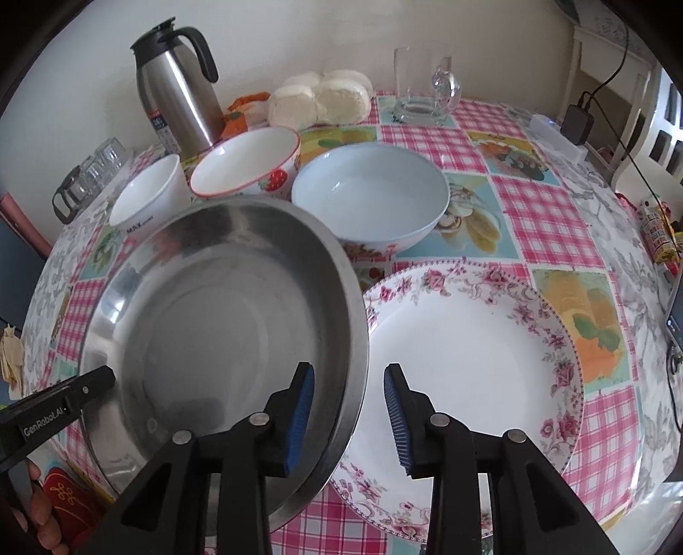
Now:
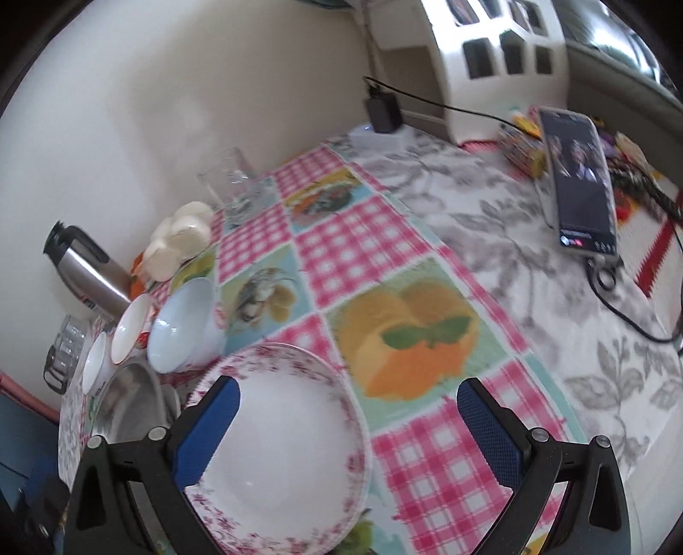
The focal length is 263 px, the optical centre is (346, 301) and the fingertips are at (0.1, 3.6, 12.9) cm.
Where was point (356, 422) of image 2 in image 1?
[572, 388]
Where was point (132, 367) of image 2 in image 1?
[254, 208]
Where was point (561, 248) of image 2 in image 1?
[664, 326]
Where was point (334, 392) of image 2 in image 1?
[556, 353]
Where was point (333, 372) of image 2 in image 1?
[563, 333]
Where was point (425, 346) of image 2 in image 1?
[597, 344]
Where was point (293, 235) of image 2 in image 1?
[489, 172]
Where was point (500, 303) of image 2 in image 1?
[633, 340]
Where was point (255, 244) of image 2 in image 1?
[440, 153]
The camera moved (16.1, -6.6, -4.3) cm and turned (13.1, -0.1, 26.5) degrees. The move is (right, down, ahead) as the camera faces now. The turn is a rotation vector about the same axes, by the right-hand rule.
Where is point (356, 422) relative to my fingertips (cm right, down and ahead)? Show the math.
Match in image 1: (572, 388)
Lens distortion: too large to triangulate
Estimated depth ≈ 15.3 cm
Right of the camera ≈ 0.6 cm
Down from the camera ≈ 7.6 cm
Offset = (right, down, depth) - fingertips = (0.6, 7.6, 15.3) - (0.1, 3.6, 12.9) = (0.5, 4.0, 2.4) cm
Would the fingertips close on that exact spot? no
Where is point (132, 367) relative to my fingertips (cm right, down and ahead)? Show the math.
Match in image 1: (254, 208)
Lens distortion: too large to triangulate
Estimated depth ≈ 21.8 cm
Right of the camera ≈ -24.4 cm
Down from the camera ≈ 7.6 cm
Offset = (right, down, depth) - fingertips = (-24.4, 7.6, 21.8) - (0.1, 3.6, 12.9) = (-24.5, 4.0, 8.9) cm
Would the fingertips close on that exact spot? no
